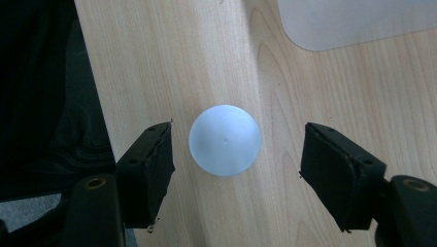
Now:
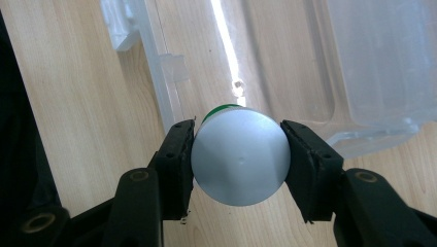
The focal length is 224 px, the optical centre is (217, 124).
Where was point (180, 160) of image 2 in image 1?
on the gripper
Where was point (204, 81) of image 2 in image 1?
out of view
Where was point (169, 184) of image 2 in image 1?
on the gripper
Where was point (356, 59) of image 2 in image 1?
out of view
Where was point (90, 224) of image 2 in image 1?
on the gripper
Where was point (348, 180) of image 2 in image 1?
on the gripper
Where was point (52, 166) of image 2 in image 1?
[91, 52]
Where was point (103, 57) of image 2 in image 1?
out of view
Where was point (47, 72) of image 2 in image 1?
out of view
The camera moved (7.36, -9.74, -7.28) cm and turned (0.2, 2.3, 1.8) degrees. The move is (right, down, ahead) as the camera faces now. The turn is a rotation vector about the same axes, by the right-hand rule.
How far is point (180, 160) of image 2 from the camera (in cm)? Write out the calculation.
Same point in image 1: it moves with the camera, so can't triangulate
Depth ~ 7.6 cm
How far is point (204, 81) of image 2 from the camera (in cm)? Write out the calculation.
Same point in image 1: out of view, so can't triangulate
Depth ~ 24.8 cm
